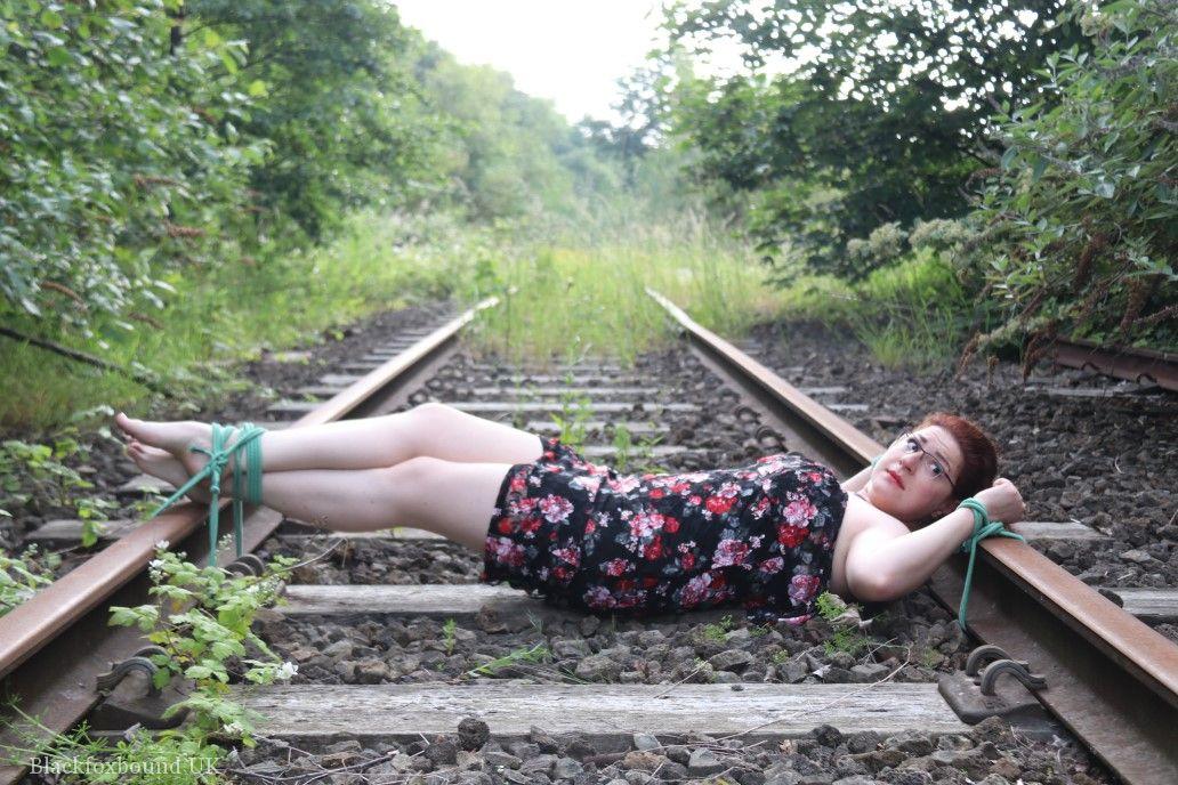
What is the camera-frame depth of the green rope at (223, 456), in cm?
288.5
